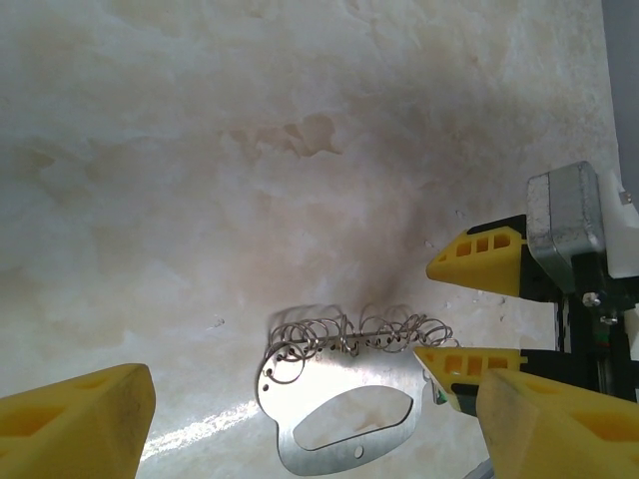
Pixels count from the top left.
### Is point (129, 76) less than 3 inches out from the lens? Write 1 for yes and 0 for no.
0

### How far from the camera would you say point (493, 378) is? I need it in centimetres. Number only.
8.8

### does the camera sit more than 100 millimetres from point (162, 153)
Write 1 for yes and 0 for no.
1

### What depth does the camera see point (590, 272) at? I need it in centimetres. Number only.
14.6

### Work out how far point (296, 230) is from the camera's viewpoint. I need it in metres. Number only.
0.236

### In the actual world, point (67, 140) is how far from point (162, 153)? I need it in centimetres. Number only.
4.0

